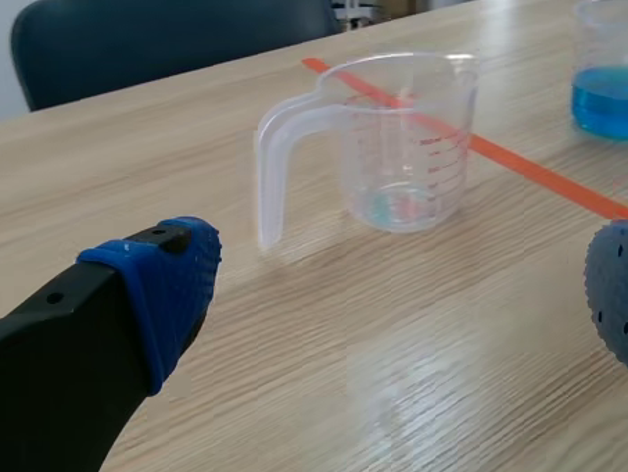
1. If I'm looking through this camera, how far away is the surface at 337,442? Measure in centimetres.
It's roughly 21.7 cm from the lens.
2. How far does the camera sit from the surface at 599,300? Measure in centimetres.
Roughly 10.8 cm.
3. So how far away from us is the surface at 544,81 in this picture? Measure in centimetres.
Close to 51.1 cm.
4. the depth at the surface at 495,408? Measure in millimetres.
Its depth is about 220 mm.
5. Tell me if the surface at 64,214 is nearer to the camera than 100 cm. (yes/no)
Yes.
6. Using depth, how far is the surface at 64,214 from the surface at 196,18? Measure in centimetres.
That's roughly 46.9 cm.
